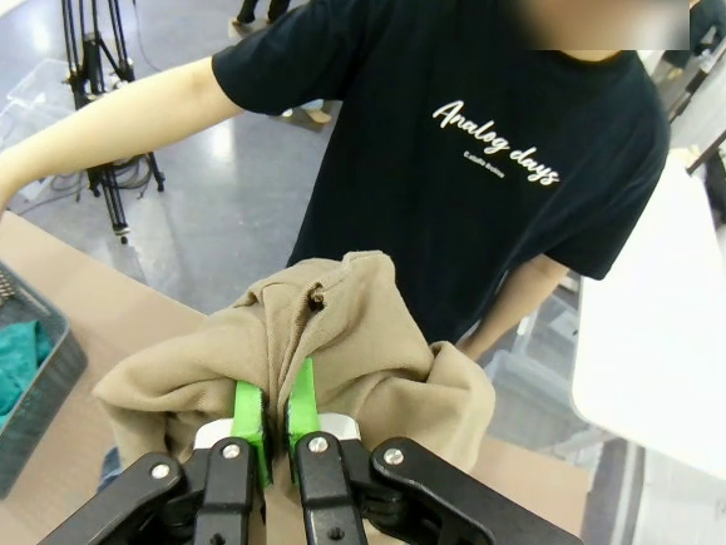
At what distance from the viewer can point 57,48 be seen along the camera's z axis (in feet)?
7.13

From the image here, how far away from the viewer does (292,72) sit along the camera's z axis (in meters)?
0.45

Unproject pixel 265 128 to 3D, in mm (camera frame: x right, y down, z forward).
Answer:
(-483, -712, 2142)

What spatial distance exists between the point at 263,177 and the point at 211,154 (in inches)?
11.17

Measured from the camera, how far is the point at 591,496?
1.58 metres

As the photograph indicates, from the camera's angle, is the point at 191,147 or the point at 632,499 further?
the point at 191,147

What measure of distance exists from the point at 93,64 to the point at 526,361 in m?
1.80

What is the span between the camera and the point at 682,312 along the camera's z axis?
987 millimetres

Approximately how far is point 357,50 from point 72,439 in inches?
25.14

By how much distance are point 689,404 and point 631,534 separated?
1049 millimetres

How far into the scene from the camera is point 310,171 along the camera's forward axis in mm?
2062

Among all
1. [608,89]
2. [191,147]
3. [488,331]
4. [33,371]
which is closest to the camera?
[608,89]

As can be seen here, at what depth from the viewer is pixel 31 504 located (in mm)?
464

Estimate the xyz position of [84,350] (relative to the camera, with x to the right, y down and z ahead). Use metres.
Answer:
(-0.429, 0.118, 0.605)

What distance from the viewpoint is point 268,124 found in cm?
216.0

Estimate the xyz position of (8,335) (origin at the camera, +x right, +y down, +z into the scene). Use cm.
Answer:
(-54.2, 9.3, 54.1)

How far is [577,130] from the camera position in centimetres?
39.8

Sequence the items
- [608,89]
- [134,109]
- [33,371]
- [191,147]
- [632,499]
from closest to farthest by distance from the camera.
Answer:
[608,89], [134,109], [33,371], [632,499], [191,147]

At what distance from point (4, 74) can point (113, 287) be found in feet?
8.30

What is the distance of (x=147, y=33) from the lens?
234.6 cm

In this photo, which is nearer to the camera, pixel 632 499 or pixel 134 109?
pixel 134 109

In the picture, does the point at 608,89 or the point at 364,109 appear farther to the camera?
the point at 364,109

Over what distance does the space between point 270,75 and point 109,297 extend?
450 mm
